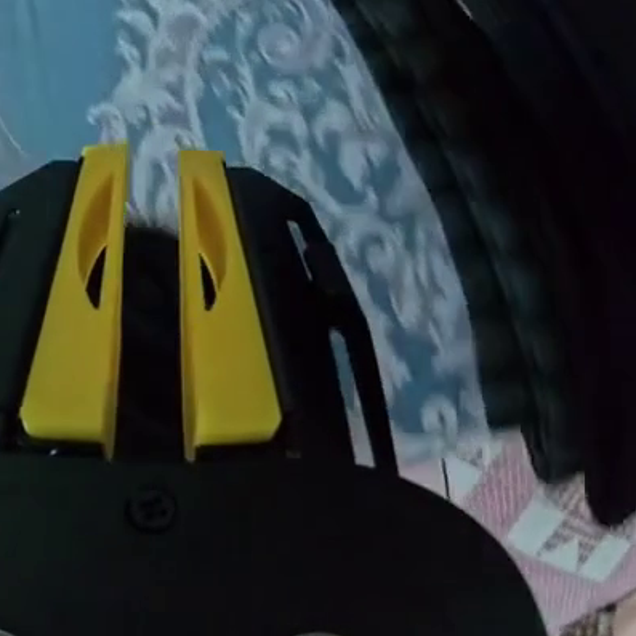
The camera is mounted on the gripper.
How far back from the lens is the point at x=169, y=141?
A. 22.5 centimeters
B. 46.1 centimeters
A
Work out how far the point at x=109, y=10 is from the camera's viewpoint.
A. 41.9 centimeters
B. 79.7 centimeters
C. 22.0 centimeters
C
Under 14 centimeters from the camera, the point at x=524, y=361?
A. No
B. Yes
A
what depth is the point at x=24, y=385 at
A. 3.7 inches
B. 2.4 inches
B
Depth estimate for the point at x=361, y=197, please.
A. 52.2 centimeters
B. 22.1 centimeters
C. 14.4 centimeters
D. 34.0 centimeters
B
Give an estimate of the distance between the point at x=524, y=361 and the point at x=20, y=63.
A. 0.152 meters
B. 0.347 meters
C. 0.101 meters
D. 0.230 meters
B
